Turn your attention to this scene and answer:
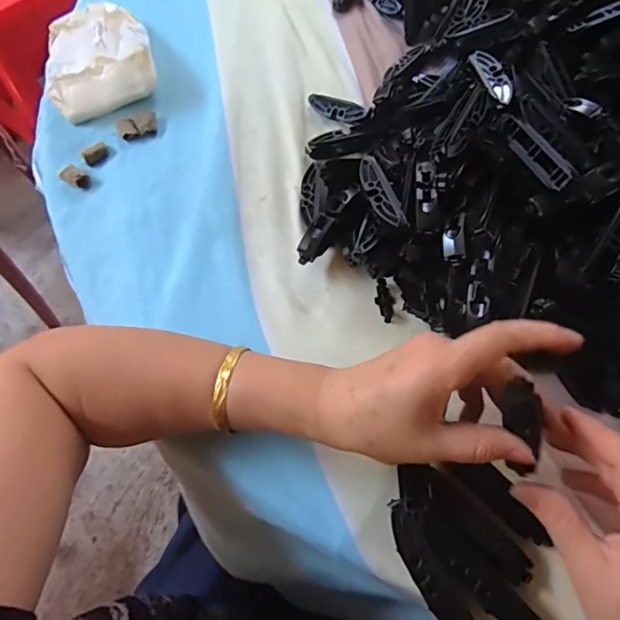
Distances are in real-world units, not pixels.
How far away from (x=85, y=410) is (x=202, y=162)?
0.826ft

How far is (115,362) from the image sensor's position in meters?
0.316

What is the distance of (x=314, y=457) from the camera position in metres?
0.337

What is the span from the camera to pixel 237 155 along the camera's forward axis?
45.9cm

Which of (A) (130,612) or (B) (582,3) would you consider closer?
(A) (130,612)

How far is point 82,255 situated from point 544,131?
1.259ft

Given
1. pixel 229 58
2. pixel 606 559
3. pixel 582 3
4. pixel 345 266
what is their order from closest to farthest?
pixel 606 559
pixel 345 266
pixel 582 3
pixel 229 58

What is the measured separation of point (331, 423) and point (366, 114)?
11.52 inches

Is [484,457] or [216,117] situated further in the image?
[216,117]

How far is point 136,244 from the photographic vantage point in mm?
427

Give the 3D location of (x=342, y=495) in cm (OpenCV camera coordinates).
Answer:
(2.1, 11.6, 32.7)

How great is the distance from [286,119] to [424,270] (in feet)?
0.721

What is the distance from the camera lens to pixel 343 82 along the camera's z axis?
0.497 metres

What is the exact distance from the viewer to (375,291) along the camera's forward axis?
384 mm

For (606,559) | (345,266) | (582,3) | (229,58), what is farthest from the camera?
(229,58)

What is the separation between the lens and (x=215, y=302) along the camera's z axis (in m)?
0.395

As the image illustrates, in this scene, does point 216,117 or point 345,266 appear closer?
point 345,266

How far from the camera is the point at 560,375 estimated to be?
34.2 centimetres

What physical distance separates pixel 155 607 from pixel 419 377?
0.201 m

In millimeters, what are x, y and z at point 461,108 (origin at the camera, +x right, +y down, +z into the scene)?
(115, -153, 361)

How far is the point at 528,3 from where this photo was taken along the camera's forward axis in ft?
1.570

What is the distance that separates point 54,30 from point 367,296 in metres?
0.469

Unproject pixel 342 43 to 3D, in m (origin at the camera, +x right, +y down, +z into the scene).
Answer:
(0.036, -0.299, 0.530)
